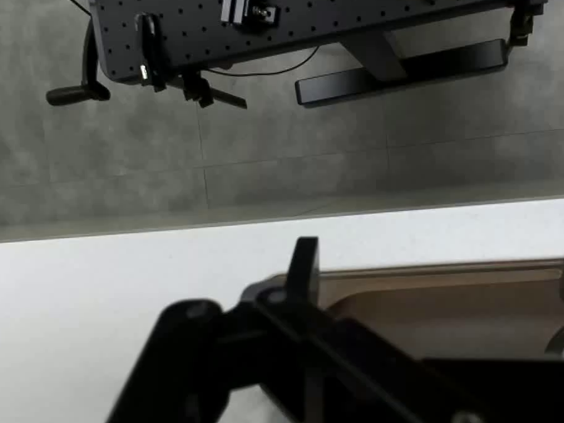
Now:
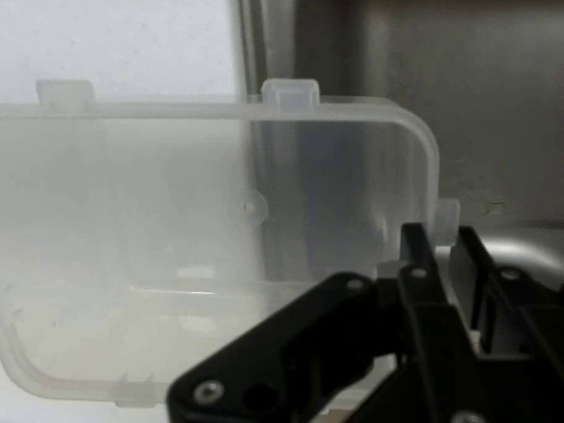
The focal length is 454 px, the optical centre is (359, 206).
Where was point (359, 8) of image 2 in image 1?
hidden
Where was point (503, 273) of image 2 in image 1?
on the gripper
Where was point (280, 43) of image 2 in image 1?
hidden
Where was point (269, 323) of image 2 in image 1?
on the gripper
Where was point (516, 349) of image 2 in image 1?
on the gripper
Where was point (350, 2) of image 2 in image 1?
hidden
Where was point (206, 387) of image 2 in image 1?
on the gripper
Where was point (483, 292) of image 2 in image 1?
on the gripper
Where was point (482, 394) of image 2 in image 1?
on the gripper
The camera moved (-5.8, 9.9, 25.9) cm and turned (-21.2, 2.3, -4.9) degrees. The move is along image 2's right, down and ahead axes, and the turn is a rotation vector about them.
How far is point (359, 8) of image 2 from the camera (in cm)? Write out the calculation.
Match in image 1: hidden, so can't triangulate
Depth by eye ≈ 41.6 cm
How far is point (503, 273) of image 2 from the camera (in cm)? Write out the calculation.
Match in image 1: it moves with the camera, so can't triangulate
Depth by eye ≈ 12.8 cm
